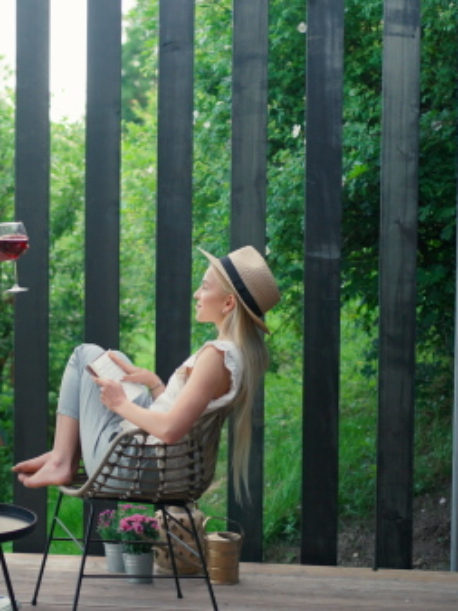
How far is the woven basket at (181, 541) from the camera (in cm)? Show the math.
Endpoints: (179, 507), (179, 574)
Real span: about 21.2 cm
Span in the image = 574 - 507 = 67 px
Focal length: about 1130 px
Distance from the camera = focal length * real span / span in the image = 1130 * 21.2 / 67 = 357.6 cm
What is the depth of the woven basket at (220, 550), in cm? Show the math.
Endpoints: (223, 517), (223, 585)
Real span: about 21.1 cm
Span in the image = 585 - 517 = 68 px
Distance from the camera = focal length * real span / span in the image = 1130 * 21.1 / 68 = 350.6 cm
